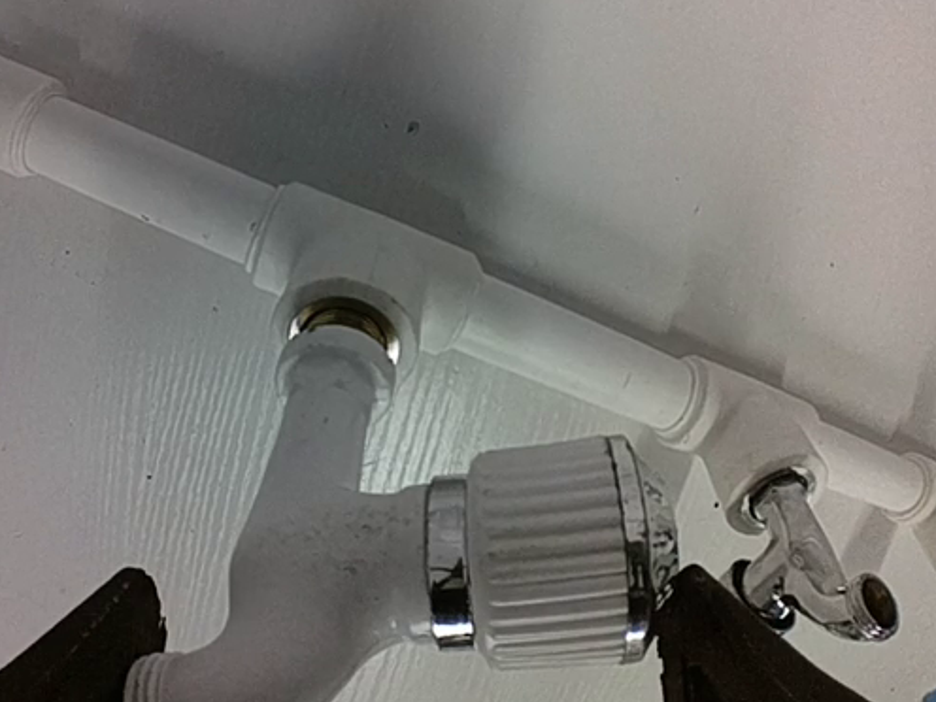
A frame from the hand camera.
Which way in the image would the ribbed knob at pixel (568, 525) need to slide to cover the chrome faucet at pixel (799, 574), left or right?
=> Right.
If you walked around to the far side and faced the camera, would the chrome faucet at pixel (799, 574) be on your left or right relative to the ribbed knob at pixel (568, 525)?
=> Left.
